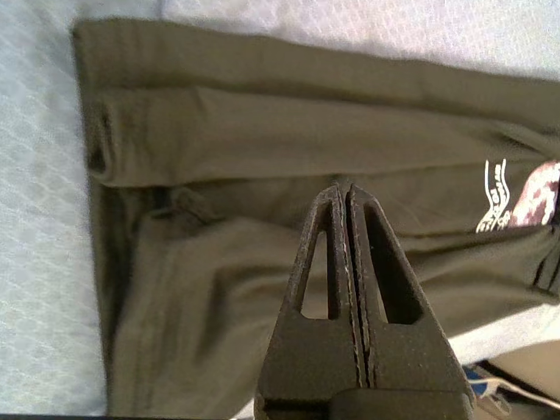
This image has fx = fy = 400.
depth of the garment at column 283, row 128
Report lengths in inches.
7.3 in.
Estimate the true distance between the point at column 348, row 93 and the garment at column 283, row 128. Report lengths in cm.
4.6 cm.
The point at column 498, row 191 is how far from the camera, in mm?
310 mm.
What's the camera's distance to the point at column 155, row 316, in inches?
7.1 in.
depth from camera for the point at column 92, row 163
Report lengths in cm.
15.7 cm.
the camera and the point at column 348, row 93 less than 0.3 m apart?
Yes.
